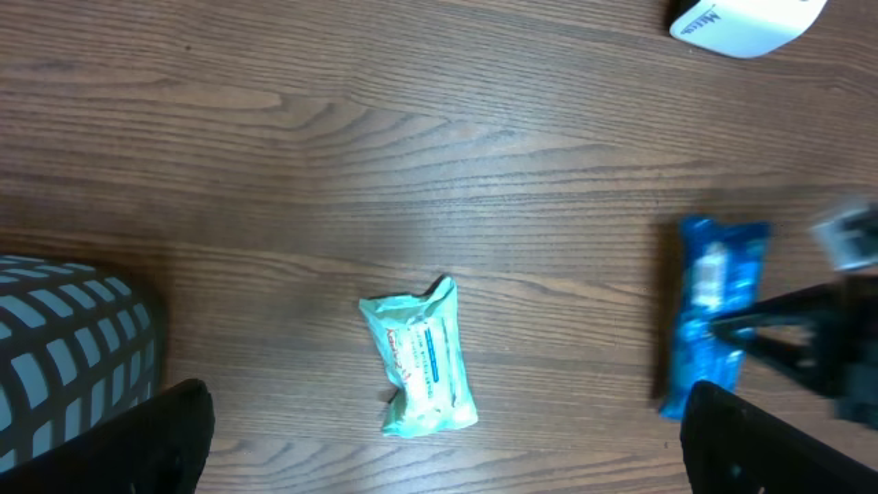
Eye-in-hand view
> Along the gripper's forward direction, how far do the fingertips have left to the white barcode scanner (cm)?
Roughly 31.0 cm
> Work out whether, in its camera frame, the gripper shifts up or down to point straight at the white barcode scanner.
Up
> Sideways, where's the white barcode scanner compared to the fingertips (cm)?
23.2 cm to the right
> How far forward until the jaws are level with the green snack packet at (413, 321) (cm)?
Roughly 21.8 cm
